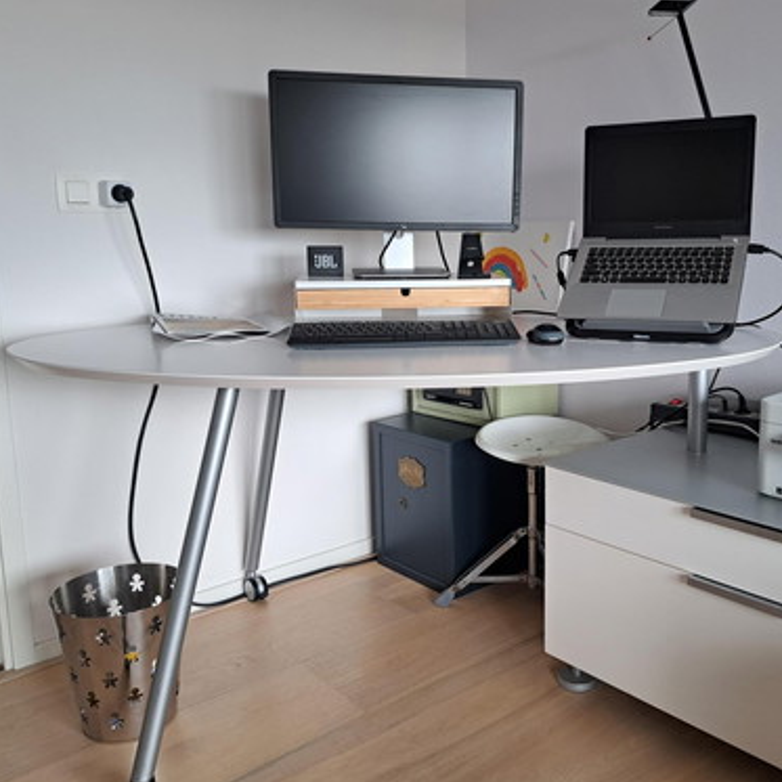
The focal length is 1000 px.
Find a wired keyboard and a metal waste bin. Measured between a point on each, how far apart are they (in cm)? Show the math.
Wired keyboard: at (401, 332), depth ≈ 178.4 cm
Metal waste bin: at (114, 644), depth ≈ 181.6 cm
Offset in the image plane ≈ 76.8 cm
Depth offset = 181.6 - 178.4 = 3.2 cm
Total distance = √(offset in the image plane² + depth offset²) = √(76.8² + 3.2²) = 76.9 cm
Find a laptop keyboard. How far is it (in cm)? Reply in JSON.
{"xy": [659, 265], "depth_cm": 191.5}
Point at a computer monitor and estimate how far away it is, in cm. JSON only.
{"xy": [395, 151], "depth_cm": 204.5}
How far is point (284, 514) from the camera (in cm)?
245.5
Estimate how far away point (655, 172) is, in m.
1.982
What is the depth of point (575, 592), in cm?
192.0
